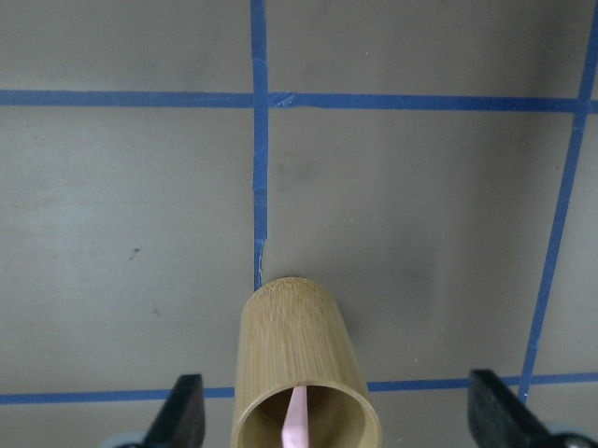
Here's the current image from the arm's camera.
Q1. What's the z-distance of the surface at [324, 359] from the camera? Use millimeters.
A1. The surface at [324, 359] sits about 243 millimeters away.

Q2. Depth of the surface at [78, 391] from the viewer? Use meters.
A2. Close to 0.359 meters.

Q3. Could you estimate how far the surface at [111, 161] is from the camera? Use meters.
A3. 0.304 meters or so.

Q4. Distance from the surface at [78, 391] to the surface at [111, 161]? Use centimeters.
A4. About 19.8 centimeters apart.

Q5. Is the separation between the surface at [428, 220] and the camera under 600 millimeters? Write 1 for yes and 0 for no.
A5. 1

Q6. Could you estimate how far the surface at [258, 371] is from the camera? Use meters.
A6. The camera is 0.245 meters from the surface at [258, 371].

